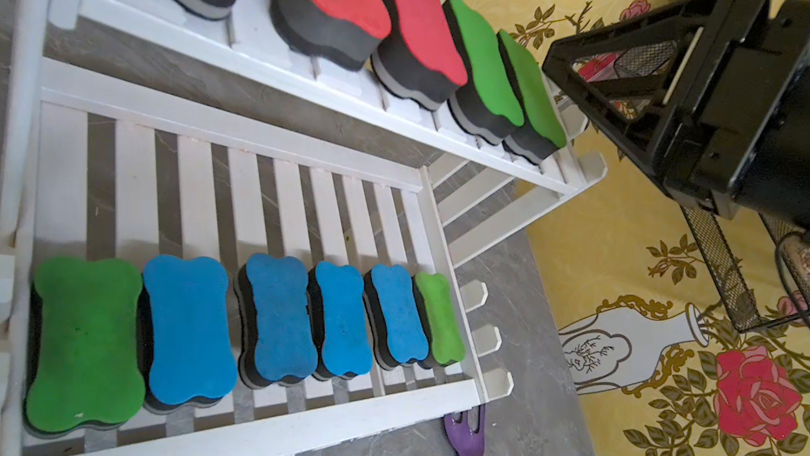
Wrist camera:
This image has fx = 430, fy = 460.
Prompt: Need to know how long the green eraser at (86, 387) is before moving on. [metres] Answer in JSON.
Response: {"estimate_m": 0.066}

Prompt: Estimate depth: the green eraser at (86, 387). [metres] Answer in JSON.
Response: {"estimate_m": 0.176}

